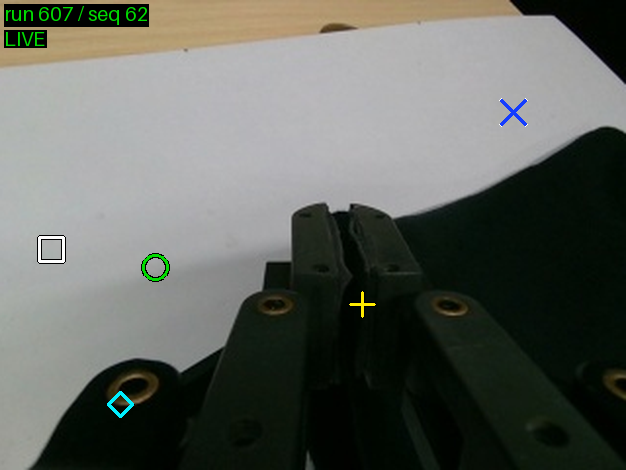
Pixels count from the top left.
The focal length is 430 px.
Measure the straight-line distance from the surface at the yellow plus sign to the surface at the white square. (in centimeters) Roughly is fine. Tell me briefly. Roughly 17 centimetres in a straight line.
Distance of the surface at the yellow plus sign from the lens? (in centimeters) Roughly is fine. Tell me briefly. Somewhere near 9 centimetres.
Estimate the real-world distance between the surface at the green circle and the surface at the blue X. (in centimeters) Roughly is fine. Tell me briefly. About 29 centimetres apart.
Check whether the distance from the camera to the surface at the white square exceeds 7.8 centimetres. Yes
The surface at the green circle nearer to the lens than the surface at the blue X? Yes
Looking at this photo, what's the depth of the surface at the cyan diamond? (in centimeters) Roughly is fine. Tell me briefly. Estimated at 6 centimetres.
